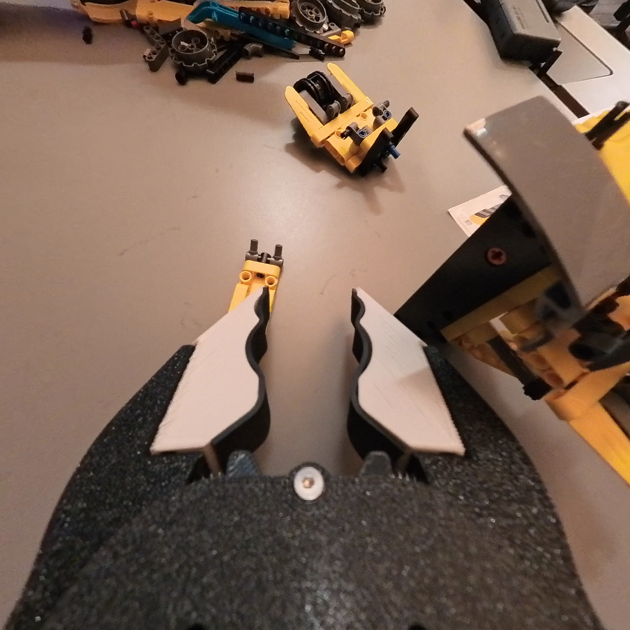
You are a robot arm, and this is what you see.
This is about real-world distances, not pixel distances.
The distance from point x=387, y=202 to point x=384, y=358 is 16.5 cm.
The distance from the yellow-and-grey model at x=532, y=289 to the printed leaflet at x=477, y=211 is 15.4 cm.
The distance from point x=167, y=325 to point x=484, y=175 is 28.3 cm.
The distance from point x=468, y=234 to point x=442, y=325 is 11.2 cm.
